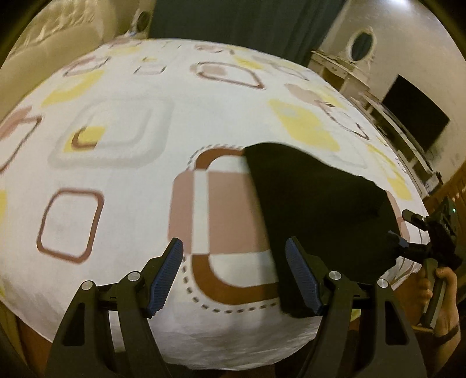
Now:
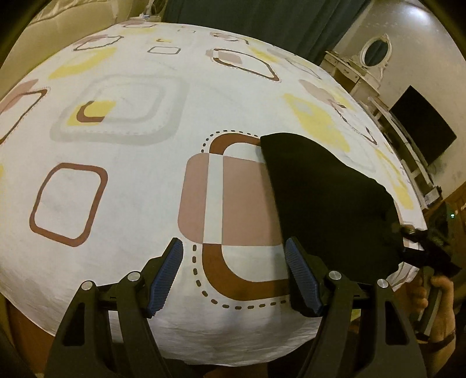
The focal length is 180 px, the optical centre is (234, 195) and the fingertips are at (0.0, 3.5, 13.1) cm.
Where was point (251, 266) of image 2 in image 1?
[239, 273]
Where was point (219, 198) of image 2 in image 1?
[205, 211]
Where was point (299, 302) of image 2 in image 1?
[295, 304]
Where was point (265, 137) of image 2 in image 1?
[248, 148]
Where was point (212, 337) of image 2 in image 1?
[207, 340]
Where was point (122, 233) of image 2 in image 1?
[119, 249]
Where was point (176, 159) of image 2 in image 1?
[164, 177]
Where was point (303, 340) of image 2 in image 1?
[303, 341]
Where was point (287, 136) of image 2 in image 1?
[270, 144]
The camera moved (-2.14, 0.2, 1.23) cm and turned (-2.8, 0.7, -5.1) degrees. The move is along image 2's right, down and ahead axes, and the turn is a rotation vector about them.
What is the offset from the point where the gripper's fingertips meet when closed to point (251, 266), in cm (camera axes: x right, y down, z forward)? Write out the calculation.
Same point in image 1: (239, 273)
Lens distortion: small
Corrected for the turn = (239, 273) rotated by (2.8, -0.7, 5.1) degrees = (230, 263)
Disparity in x = 230 - 251 = -21 px
Pixels from centre = 230 - 234 = -4 px
Depth = (focal length * move right - pixels from centre * move ahead) / disparity = (180 * (-2.14) - (-4) * 1.23) / (-21) = (-385.2 - (-4.92)) / (-21) = -380.28 / (-21) = 18.1 cm
Right of the camera: about 1.8 cm
Down from the camera: about 7.7 cm
Offset = (right, down, depth) - fingertips = (1.8, 7.7, 18.1) - (0.0, 3.5, 13.1) = (1.8, 4.2, 5.0) cm
Would closing now pinch that exact spot? no
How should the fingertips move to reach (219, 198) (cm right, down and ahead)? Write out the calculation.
Same point in image 1: (205, 211)
Lens distortion: small
Corrected for the turn = (205, 211) rotated by (2.8, -0.7, 5.1) degrees = (202, 199)
Disparity in x = 202 - 219 = -17 px
Pixels from centre = 202 - 234 = -32 px
Depth = (focal length * move right - pixels from centre * move ahead) / disparity = (180 * (-2.14) - (-32) * 1.23) / (-17) = (-385.2 - (-39.36)) / (-17) = -345.84 / (-17) = 20.3 cm
Right of the camera = (x - centre x) * depth / focal length = (219 - 234) * 20.3 / 180 = -1.7 cm
Down from the camera = (y - centre y) * depth / focal length = (198 - 195) * 20.3 / 180 = 0.3 cm
Offset = (right, down, depth) - fingertips = (-1.7, 0.3, 20.3) - (0.0, 3.5, 13.1) = (-1.7, -3.2, 7.2) cm
Would closing now pinch that exact spot? no
